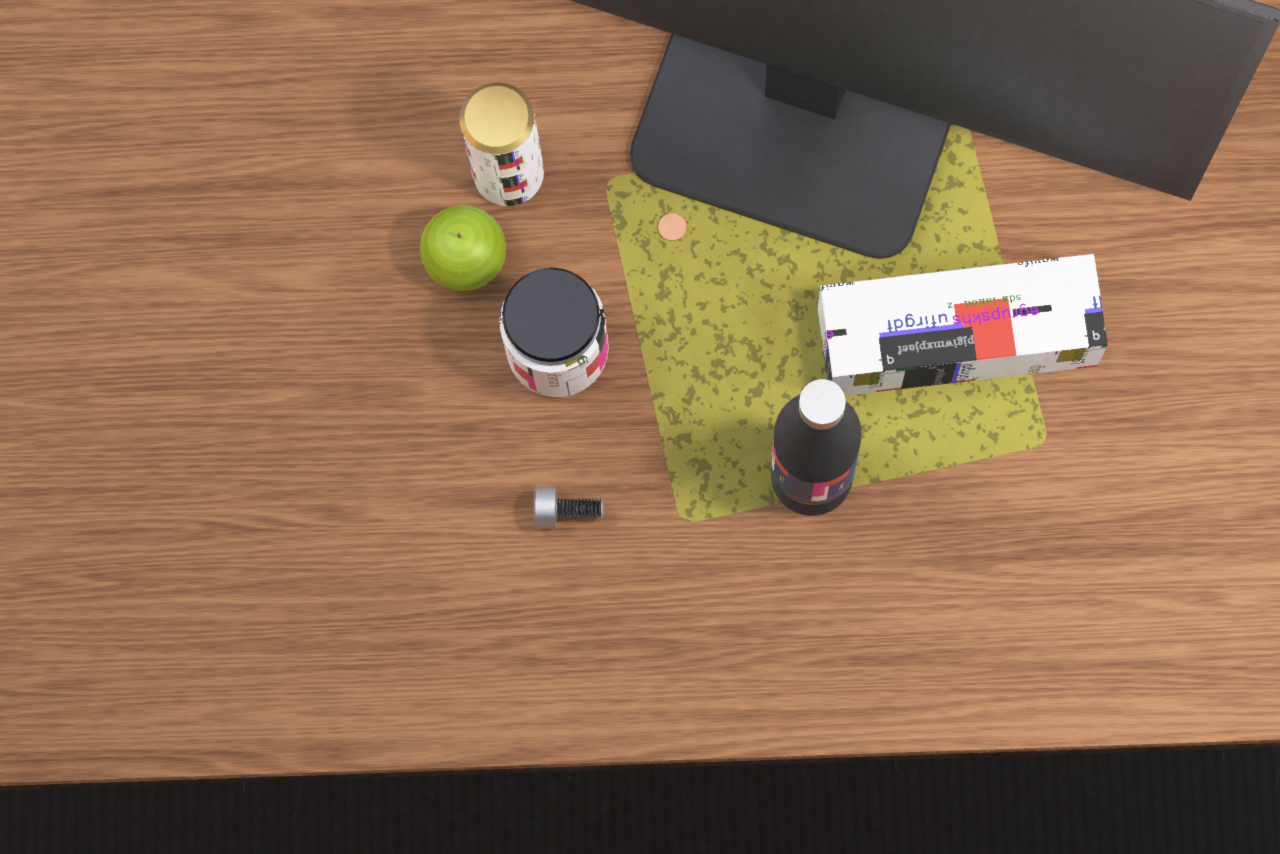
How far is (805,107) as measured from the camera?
231.9cm

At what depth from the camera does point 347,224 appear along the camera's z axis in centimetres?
232.4

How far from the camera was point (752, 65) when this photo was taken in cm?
233.4

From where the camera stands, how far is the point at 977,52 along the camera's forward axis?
2.06m

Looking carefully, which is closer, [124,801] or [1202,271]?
[1202,271]

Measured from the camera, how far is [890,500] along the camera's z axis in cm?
226.8

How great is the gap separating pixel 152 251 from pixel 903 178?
1.838 ft

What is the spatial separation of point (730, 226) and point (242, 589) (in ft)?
1.47

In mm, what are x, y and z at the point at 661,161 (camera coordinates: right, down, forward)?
(16, -197, 2319)

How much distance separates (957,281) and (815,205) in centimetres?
13.5

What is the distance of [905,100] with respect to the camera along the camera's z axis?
2.20 meters

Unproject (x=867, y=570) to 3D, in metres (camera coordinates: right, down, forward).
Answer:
(0.164, 0.104, 2.256)

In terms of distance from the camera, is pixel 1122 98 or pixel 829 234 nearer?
pixel 1122 98

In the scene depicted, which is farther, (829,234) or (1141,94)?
(829,234)

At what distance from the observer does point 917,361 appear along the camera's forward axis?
87.55 inches

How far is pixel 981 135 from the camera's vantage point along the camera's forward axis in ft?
7.64

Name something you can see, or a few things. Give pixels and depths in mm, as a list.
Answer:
- bottle (815, 449): 2103 mm
- bolt (560, 507): 2251 mm

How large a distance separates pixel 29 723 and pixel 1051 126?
33.11 inches
